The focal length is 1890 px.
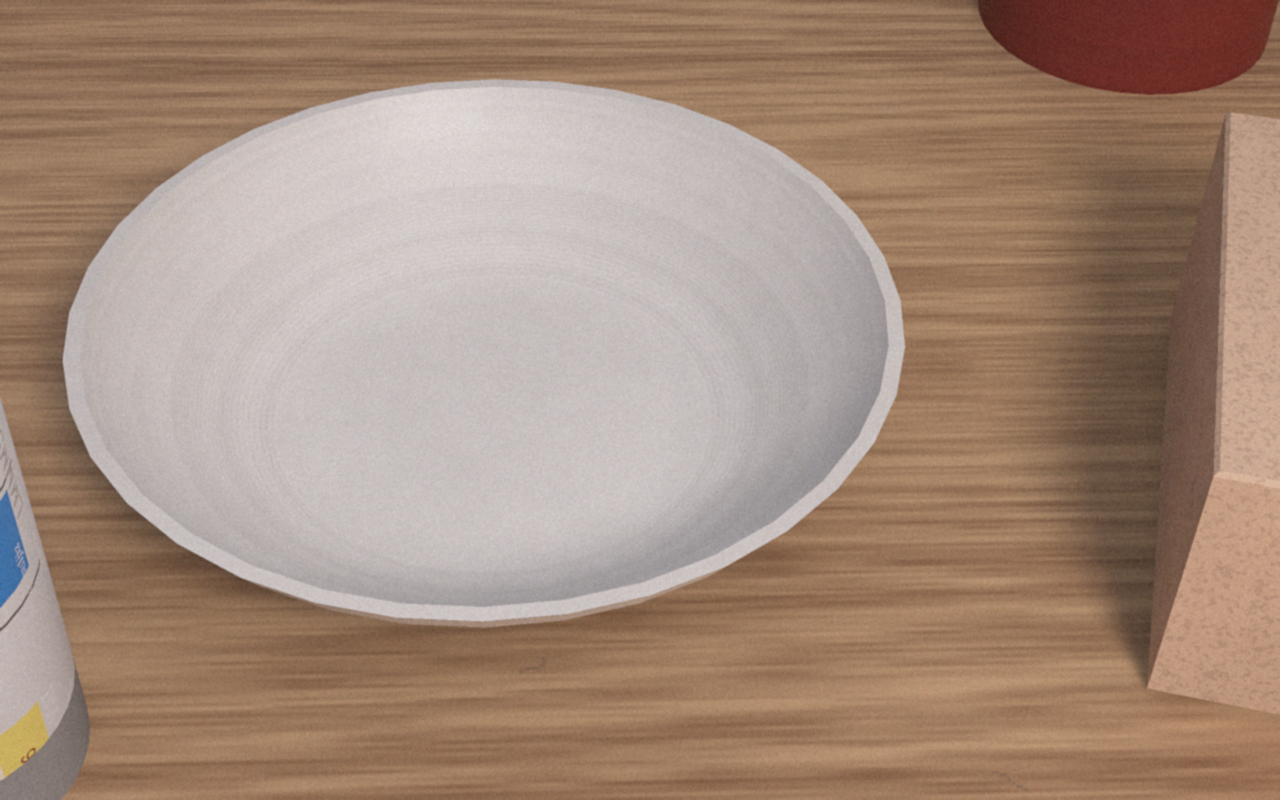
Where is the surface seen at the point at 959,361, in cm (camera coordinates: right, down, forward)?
(6.7, -0.8, 39.7)

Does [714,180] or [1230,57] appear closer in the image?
[714,180]

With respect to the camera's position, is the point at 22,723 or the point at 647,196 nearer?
the point at 22,723

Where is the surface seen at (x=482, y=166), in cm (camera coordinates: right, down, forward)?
(-3.5, -5.1, 41.6)

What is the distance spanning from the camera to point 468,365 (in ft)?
1.271

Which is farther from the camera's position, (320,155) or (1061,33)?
(1061,33)

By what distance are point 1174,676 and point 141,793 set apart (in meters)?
0.177

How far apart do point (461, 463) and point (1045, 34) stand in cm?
20.4

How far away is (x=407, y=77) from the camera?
0.474 metres

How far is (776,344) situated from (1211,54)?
16.3cm

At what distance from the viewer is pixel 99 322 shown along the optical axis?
1.174 feet

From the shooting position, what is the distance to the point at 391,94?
0.412 meters

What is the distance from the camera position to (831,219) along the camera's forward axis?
1.260ft

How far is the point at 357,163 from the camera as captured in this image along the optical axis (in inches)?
16.12

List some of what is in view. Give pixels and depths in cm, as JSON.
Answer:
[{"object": "bowl", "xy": [484, 351], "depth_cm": 39.1}]

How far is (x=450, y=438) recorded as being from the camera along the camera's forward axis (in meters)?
0.371

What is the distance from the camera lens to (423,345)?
0.392 metres
